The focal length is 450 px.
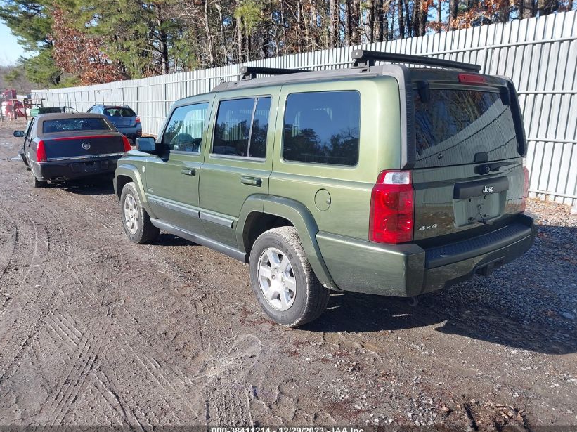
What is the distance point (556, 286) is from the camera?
4.59 m

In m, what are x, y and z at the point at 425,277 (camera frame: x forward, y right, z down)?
(3.05, 0.92, 0.42)

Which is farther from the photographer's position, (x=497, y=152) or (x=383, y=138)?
(x=497, y=152)

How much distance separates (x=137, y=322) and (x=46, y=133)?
22.9 feet

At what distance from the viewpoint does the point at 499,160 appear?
11.8ft

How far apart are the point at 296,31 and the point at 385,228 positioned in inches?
876

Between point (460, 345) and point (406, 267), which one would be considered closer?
point (406, 267)

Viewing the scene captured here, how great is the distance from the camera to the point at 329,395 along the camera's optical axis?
293 cm

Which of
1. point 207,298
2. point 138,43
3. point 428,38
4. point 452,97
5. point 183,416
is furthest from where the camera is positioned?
point 138,43

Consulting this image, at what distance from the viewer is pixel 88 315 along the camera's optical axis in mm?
4102

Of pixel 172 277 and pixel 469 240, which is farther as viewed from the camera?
pixel 172 277

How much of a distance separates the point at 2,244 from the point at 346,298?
482 cm

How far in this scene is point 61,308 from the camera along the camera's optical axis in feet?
14.0

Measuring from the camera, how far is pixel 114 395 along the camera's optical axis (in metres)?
2.97

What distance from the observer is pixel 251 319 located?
4004 millimetres

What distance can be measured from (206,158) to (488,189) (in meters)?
2.62

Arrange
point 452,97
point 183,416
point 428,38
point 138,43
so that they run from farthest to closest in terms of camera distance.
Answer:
1. point 138,43
2. point 428,38
3. point 452,97
4. point 183,416

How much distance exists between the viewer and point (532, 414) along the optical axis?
2.72 meters

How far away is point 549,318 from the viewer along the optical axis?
3.96m

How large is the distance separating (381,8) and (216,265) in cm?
1486

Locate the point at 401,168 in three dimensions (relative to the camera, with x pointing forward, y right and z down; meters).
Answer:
(2.93, 0.73, -0.31)

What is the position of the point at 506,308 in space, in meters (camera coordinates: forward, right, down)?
(4.16, 2.01, 0.85)

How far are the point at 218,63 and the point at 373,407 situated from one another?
91.1 feet
